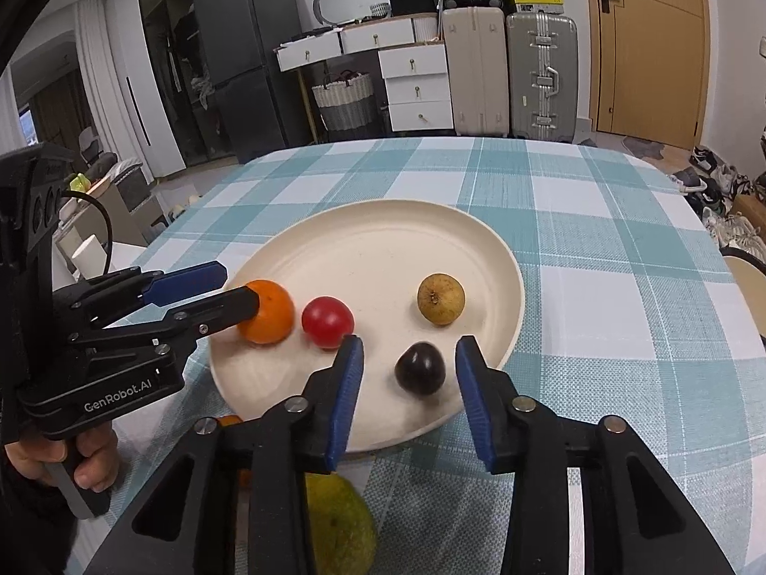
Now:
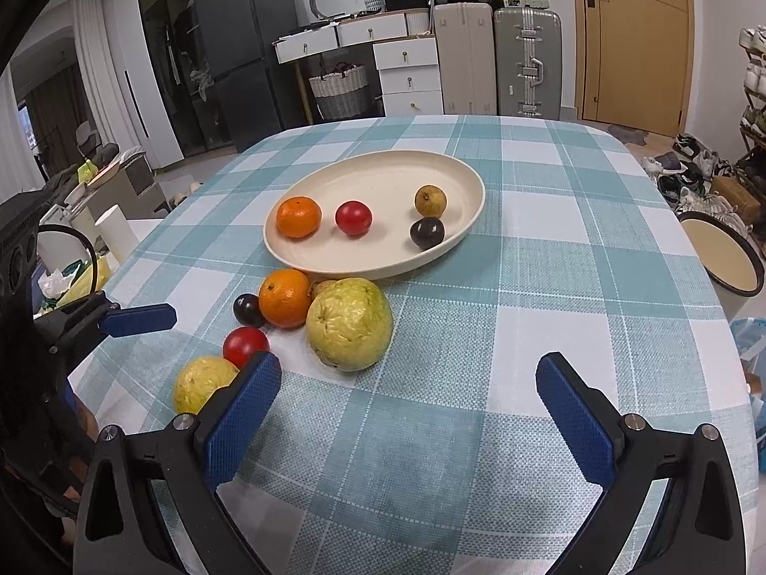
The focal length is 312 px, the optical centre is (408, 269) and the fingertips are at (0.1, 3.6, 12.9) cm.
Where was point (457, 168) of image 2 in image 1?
[475, 231]
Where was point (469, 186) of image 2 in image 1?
[495, 261]
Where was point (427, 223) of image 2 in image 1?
[422, 354]
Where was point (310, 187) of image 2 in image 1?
[279, 252]
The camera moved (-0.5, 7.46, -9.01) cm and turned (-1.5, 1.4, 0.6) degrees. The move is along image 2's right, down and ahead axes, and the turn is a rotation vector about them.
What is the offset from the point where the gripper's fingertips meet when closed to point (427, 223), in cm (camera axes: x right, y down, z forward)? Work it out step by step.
Same point in image 1: (422, 354)
Lens distortion: small
With the camera's turn undone = (422, 354) rotated by (1.5, -1.4, -0.6) degrees = (415, 345)
Parallax in y = 345 − 223 = 122 px
Pixels from centre = 345 − 269 = 76 px
Depth = (focal length × move down − pixels from centre × move ahead) / parallax = (312 × 7.46 − 76 × (-9.01)) / 122 = (2327.52 − (-684.76)) / 122 = 3012.28 / 122 = 24.7 cm
Right of the camera = (x − centre x) × depth / focal length = (427 − 408) × 24.7 / 312 = 1.5 cm
Down from the camera = (y − centre y) × depth / focal length = (223 − 269) × 24.7 / 312 = -3.6 cm
Offset = (right, down, depth) − fingertips = (1.5, -3.6, 24.7) − (0.1, 3.6, 12.9) = (1.4, -7.2, 11.8) cm
If I closed now, would that point be between the fingertips? no
